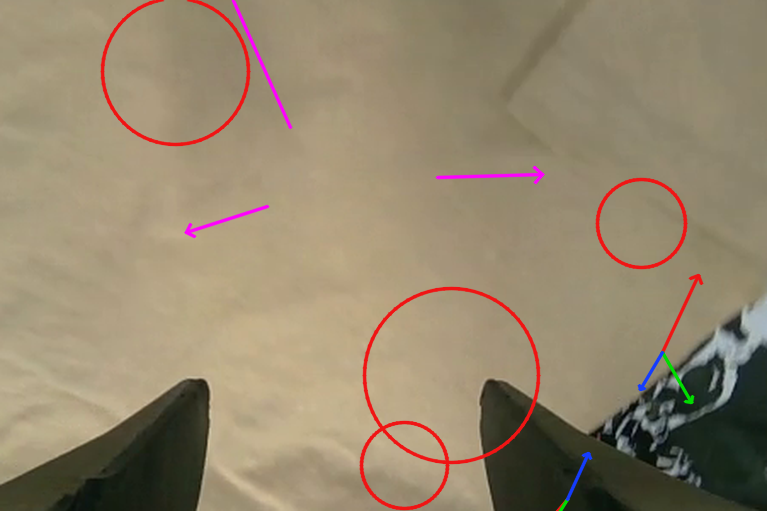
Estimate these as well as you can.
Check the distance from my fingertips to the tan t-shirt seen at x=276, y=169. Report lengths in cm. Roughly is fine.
12 centimeters
